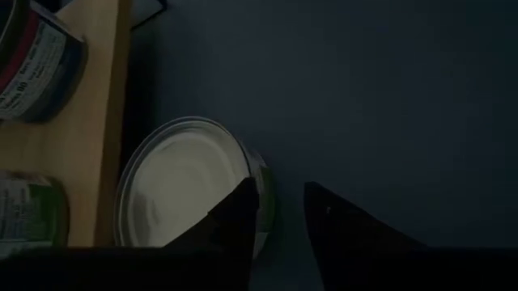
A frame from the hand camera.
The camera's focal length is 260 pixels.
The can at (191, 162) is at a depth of 12.8 cm.
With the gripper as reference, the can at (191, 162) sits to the left.
